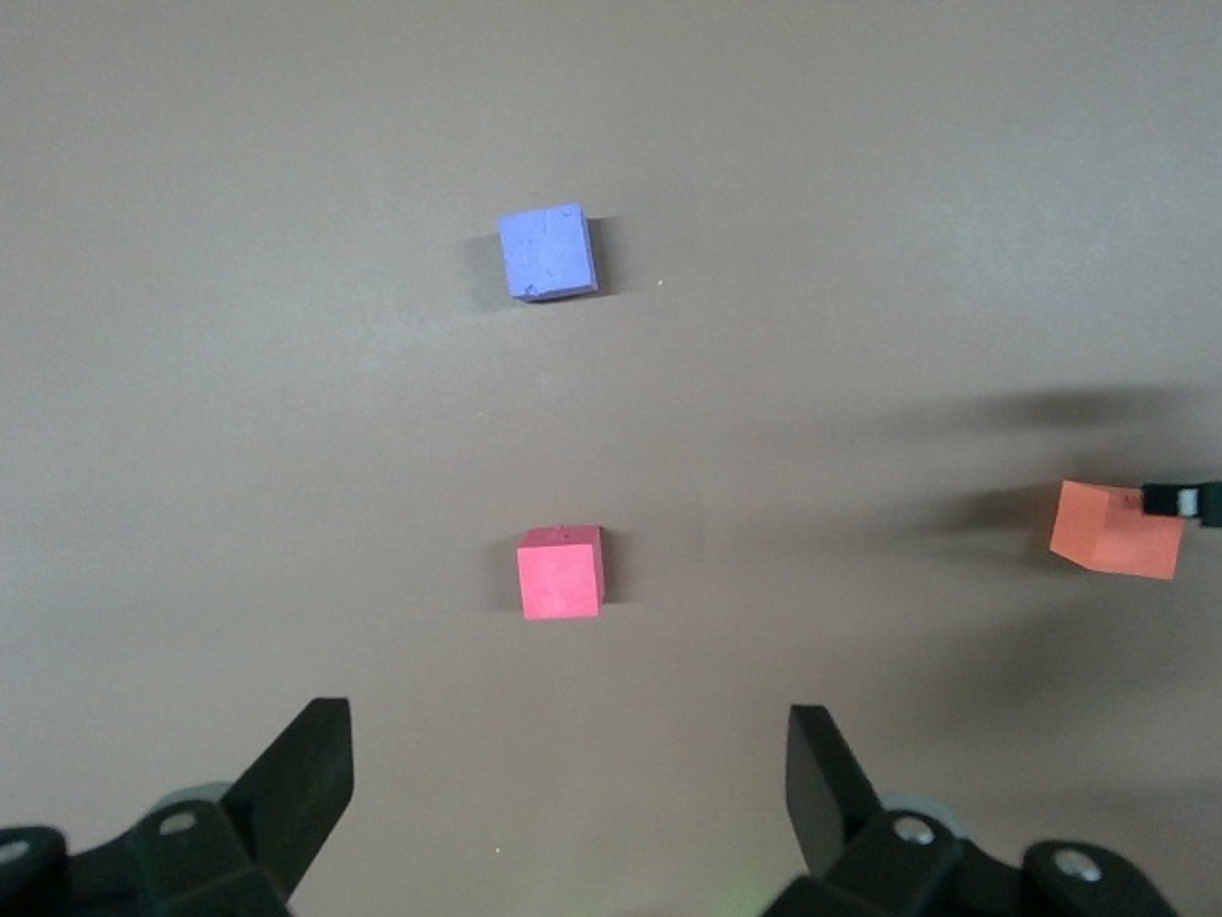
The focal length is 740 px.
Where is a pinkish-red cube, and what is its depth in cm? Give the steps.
Pixel: (558, 572)
Edge pixels: (558, 528), (562, 618)
Size in pixels = √((562 - 558)² + (618 - 528)²) = 90 px
Real size ≈ 7.1 cm
Distance = focal length · real size / size in pixels = 740 · 7.1 / 90 = 58.4 cm
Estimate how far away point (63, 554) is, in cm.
65.7
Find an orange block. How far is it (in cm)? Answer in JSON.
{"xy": [1116, 528], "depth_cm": 54.6}
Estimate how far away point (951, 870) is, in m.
0.098
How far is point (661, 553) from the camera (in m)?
0.627
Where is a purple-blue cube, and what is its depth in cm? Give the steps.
Pixel: (547, 253)
Edge pixels: (502, 261), (593, 247)
Size in pixels = √((593 - 502)² + (261 - 247)²) = 92 px
Real size ≈ 6.7 cm
Distance = focal length · real size / size in pixels = 740 · 6.7 / 92 = 53.9 cm
